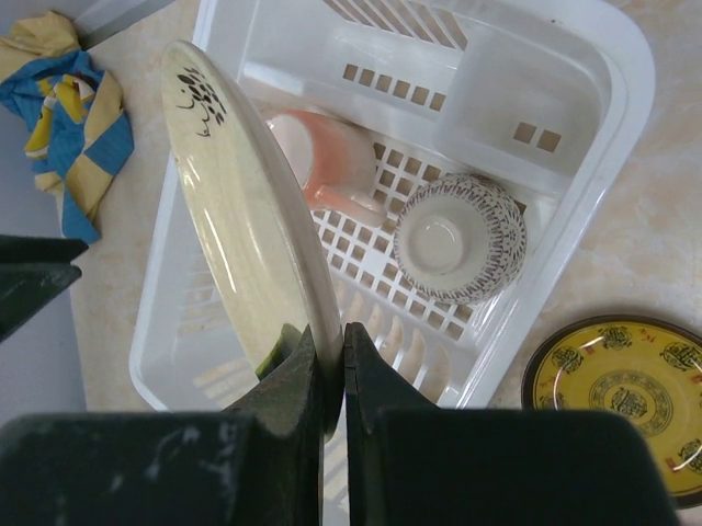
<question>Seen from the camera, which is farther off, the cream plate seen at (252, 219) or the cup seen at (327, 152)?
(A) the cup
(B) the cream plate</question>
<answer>(A) the cup</answer>
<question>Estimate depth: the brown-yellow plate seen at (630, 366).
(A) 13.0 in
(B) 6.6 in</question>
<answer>(A) 13.0 in</answer>
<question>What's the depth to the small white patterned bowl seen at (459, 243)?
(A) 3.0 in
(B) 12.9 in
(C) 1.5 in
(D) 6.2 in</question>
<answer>(B) 12.9 in</answer>
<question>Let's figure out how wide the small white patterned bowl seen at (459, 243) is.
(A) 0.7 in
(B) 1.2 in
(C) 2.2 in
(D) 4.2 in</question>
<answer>(D) 4.2 in</answer>
